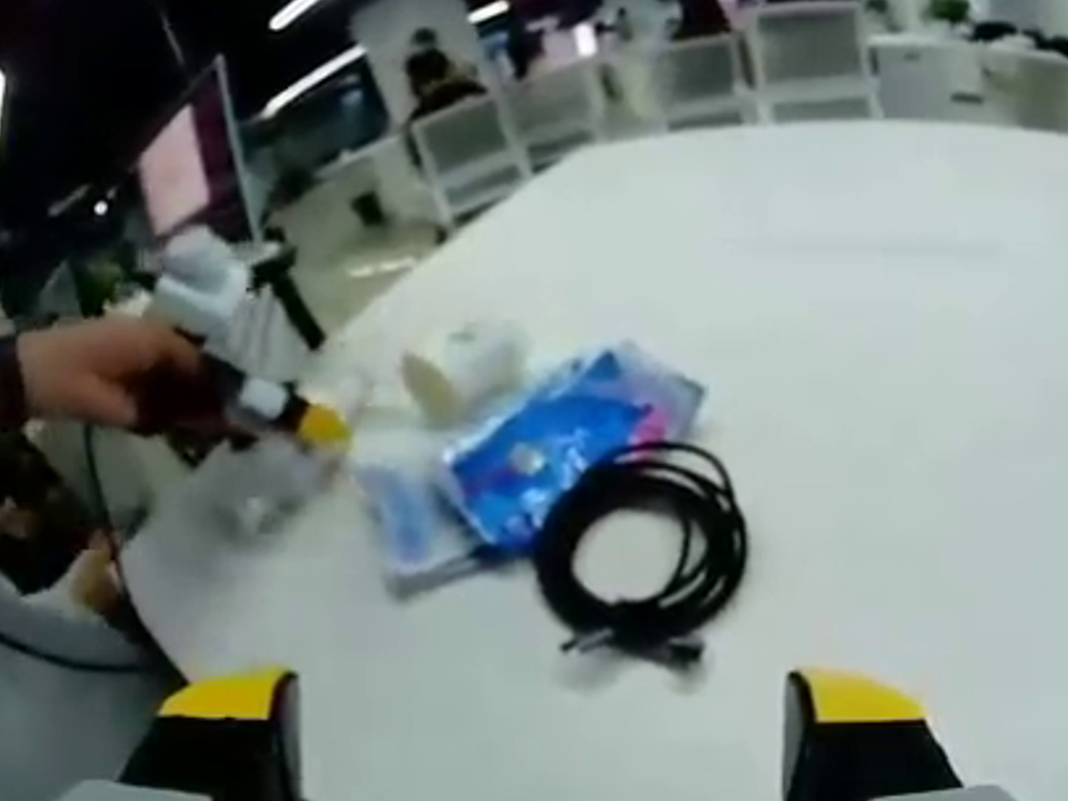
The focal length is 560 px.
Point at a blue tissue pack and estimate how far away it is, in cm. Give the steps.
Position in the image: (605, 404)
Opposite edges: (464, 514), (664, 367)
Span in the image = √((664 - 464)² + (514 - 367)²) = 248 px
True span ≈ 14.9 cm
Depth = focal length × true span / span in the image = 560 × 14.9 / 248 = 33.6 cm
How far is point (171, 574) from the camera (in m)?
0.405
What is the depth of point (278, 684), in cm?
9.3
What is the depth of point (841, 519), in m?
0.243
